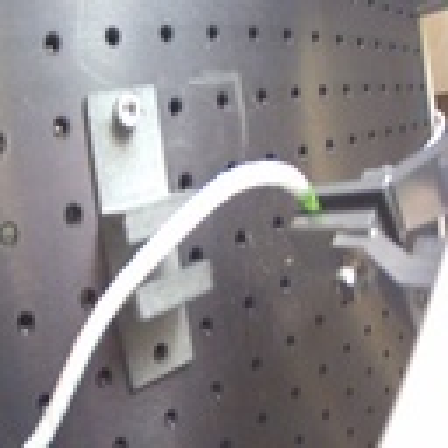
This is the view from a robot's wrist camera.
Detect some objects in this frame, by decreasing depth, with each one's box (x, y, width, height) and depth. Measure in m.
1. black perforated metal board: [0, 0, 427, 448], 0.216 m
2. metal bracket: [88, 88, 126, 300], 0.137 m
3. silver screw: [116, 91, 24, 39], 0.134 m

